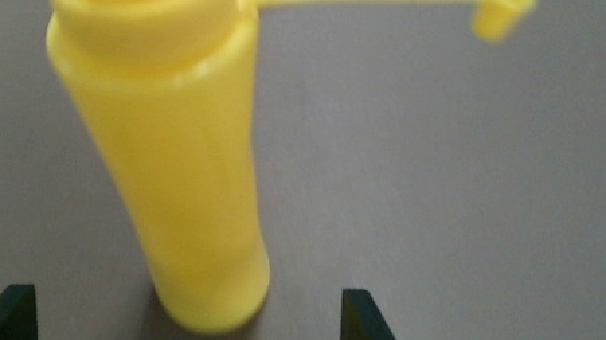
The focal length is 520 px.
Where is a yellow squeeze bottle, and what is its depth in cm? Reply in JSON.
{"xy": [153, 23], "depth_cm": 9.1}
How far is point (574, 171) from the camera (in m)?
0.234
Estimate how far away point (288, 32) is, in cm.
31.4
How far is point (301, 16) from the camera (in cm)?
32.2
